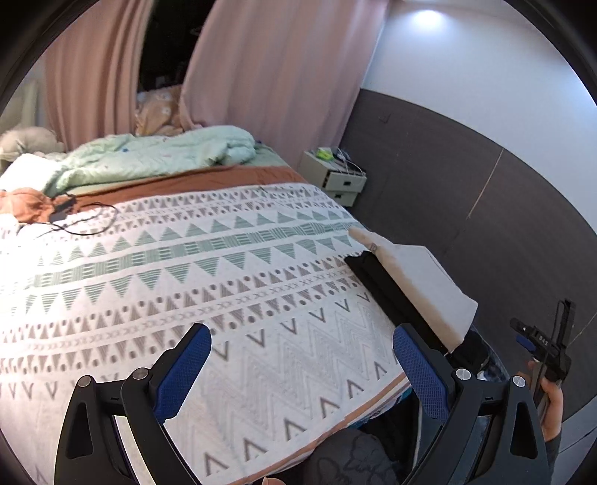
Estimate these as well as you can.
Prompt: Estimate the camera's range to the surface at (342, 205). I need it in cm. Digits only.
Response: 198.6

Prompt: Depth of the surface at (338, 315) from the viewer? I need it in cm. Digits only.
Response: 56.4

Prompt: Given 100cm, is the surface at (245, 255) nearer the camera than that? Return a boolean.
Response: true

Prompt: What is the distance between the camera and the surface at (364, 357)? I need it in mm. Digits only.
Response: 488

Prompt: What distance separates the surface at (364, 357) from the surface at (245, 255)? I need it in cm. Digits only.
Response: 42.3

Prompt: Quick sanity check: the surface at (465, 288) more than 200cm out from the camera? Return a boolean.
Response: false

